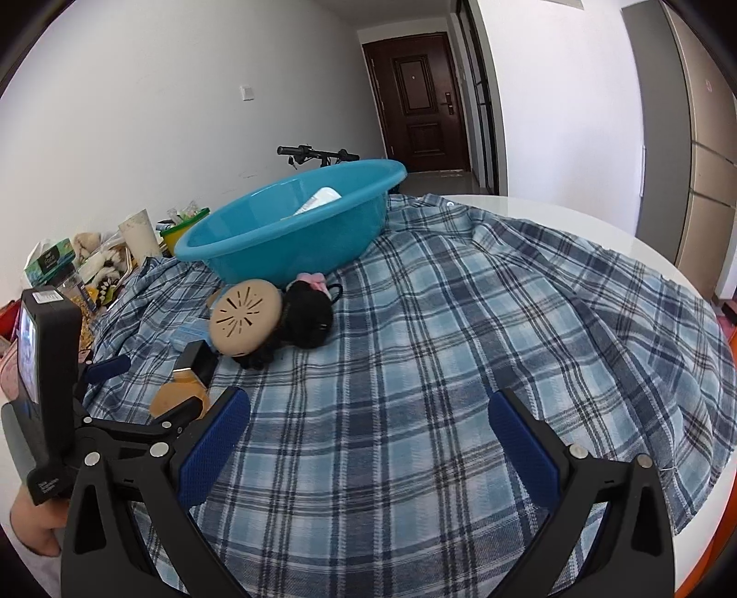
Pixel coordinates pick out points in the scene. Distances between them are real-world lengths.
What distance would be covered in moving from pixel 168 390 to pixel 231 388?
0.576 ft

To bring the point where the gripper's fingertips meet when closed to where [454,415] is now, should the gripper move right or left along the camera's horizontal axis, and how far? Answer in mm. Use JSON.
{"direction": "right", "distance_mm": 54}

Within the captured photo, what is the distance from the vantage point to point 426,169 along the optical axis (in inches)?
149.45

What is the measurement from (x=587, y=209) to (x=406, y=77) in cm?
324.8

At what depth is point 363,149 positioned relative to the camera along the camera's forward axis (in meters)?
2.859

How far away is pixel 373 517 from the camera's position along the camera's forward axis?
0.120 meters

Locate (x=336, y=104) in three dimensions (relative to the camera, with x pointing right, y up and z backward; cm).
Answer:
(-29.1, 190.4, -213.9)

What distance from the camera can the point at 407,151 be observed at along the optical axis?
145.13 inches

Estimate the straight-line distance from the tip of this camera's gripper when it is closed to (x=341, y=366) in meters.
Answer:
0.091

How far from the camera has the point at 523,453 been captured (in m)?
0.073

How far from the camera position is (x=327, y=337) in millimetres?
246

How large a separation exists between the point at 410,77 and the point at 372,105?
0.717 metres

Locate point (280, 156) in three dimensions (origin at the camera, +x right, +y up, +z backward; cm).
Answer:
(-51.6, 90.1, -145.6)

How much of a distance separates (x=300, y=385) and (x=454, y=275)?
0.176 m

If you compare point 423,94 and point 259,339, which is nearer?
point 259,339

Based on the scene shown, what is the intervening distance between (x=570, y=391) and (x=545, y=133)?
5.104 ft

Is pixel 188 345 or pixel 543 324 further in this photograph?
pixel 188 345

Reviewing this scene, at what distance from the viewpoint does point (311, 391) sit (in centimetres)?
20.4

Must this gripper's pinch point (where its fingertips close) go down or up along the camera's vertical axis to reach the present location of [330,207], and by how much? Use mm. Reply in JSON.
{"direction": "up", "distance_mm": 127}

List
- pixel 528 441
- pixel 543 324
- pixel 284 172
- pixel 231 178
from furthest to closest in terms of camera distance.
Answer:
pixel 284 172
pixel 231 178
pixel 543 324
pixel 528 441

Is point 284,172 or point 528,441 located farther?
point 284,172

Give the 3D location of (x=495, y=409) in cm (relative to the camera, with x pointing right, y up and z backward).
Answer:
(5.1, -4.0, -9.8)

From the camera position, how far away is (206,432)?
7.2 cm

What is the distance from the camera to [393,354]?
0.708 ft

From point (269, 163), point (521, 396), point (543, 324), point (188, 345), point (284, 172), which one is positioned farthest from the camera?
point (284, 172)

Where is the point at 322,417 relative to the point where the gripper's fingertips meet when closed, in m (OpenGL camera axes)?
(-0.032, -0.040, -0.056)

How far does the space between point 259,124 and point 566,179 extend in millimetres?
1732
